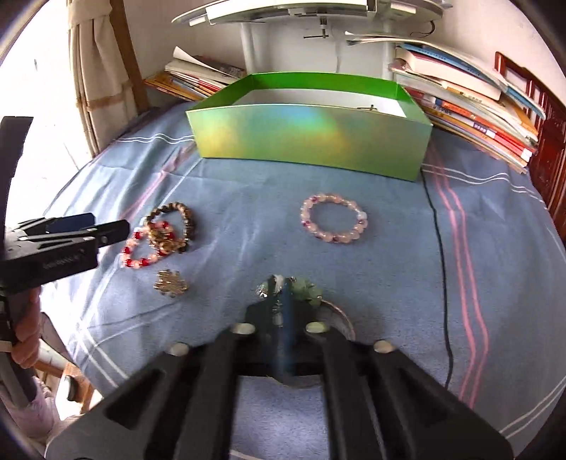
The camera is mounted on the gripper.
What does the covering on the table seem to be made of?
Woven fabric
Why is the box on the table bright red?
The box isn't red; it is a shiny green.
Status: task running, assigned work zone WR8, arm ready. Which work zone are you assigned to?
Work zone WR8
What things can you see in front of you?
I can see a shiny box, beaded bracelets, a small metallic clip, a striped cloth, a curtain and stacks of books and papers.
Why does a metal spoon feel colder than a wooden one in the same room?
Metal conducts heat away from the hand faster than wood does.
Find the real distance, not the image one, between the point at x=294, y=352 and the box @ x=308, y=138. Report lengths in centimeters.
19.9
